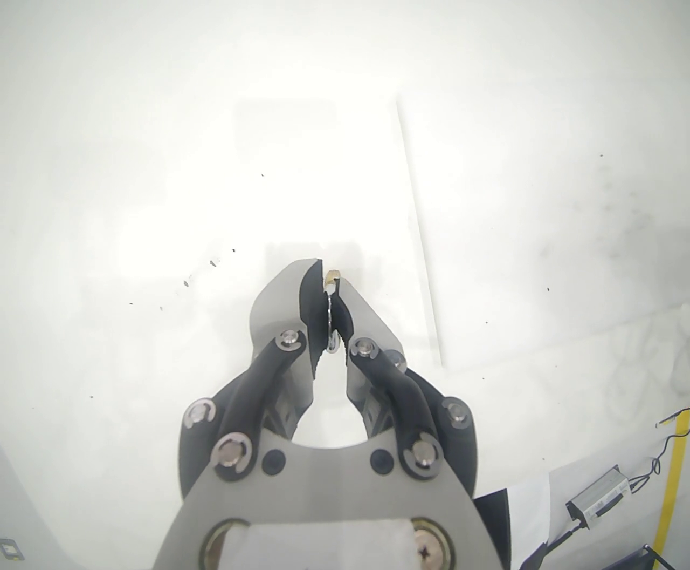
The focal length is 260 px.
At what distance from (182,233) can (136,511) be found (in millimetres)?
241

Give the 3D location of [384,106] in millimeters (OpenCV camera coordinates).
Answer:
(34, -121, 171)

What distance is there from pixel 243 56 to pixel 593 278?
1.012ft

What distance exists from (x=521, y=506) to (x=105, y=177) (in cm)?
95.9

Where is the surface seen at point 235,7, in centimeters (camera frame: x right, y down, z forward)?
(-6.6, -18.4, 15.7)

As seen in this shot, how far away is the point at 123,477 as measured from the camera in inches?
7.72

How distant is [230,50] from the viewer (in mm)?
160

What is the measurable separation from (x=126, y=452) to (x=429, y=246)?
286mm

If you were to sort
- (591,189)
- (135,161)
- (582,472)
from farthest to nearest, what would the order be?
(582,472) → (591,189) → (135,161)

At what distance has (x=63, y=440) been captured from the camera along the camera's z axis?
18.7cm

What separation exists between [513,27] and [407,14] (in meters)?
0.08

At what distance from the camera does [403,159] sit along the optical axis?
0.579 feet

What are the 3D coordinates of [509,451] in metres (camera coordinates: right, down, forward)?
(0.158, 0.151, 0.222)

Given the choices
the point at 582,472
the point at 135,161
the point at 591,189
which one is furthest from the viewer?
the point at 582,472

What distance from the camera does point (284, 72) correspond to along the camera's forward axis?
0.16 metres

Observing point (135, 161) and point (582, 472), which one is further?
point (582, 472)

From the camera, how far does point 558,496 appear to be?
937 millimetres

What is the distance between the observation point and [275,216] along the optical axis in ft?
0.58

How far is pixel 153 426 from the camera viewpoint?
19.2cm

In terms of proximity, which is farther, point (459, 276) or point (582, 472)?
point (582, 472)

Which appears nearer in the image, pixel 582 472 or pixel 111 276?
pixel 111 276

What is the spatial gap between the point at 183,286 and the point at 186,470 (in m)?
0.14

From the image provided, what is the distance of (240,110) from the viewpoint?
0.17 metres
